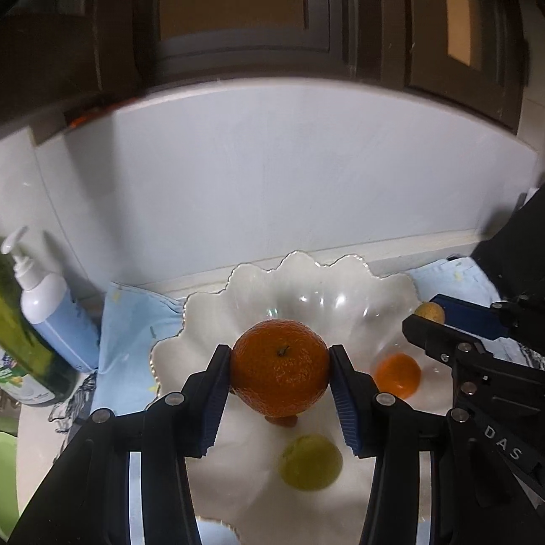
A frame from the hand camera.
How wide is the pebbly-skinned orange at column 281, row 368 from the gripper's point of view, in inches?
Approximately 1.7 in
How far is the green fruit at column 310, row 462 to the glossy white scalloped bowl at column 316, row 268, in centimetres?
Approximately 19.4 cm
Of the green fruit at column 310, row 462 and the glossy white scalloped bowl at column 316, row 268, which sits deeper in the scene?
The glossy white scalloped bowl
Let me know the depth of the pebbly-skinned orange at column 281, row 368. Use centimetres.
Approximately 9.5 cm
